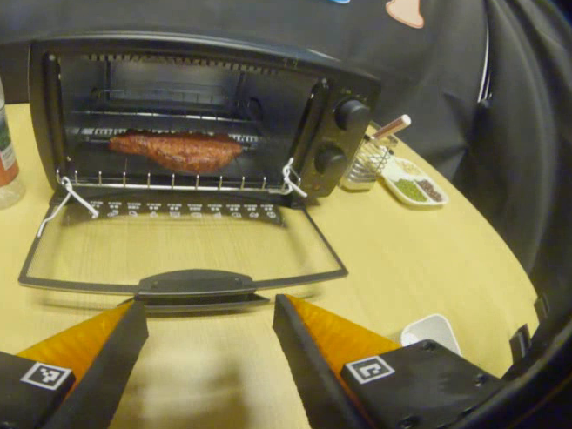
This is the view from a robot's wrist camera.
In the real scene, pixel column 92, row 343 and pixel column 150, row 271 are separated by 14 cm, point to point.
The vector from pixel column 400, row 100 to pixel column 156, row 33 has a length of 83 cm.
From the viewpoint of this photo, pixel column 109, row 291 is 17 cm away.
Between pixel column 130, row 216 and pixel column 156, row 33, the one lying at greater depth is pixel column 130, row 216.
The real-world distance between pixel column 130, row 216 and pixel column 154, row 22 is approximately 46 cm.
